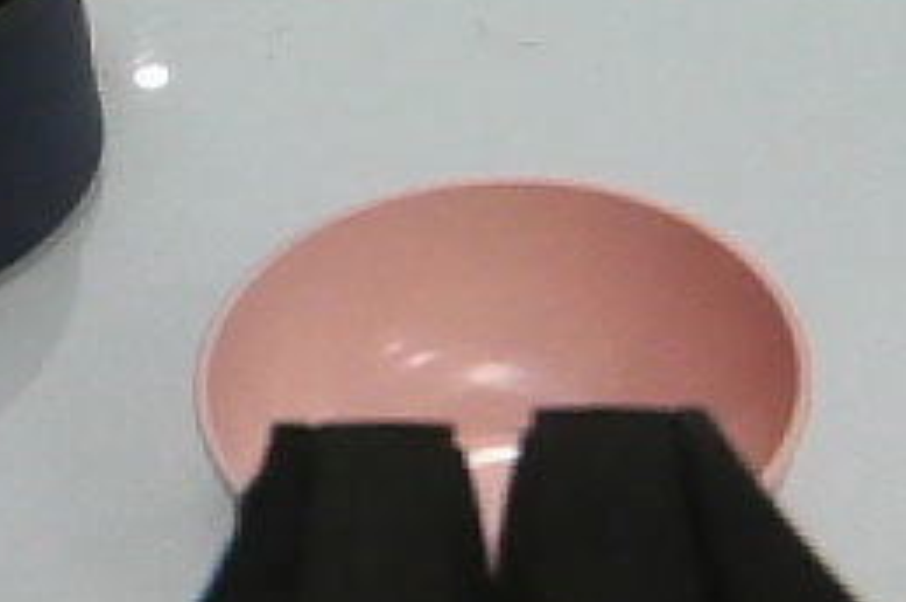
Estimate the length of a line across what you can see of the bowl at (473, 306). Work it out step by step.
Real size ≈ 13.2 cm
Opposite edges: (196, 402), (787, 306)
Size in pixels = sqrt((787 - 196)^2 + (402 - 306)^2) = 599 px
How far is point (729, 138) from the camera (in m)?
0.55
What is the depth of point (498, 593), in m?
0.10
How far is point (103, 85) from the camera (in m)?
0.59
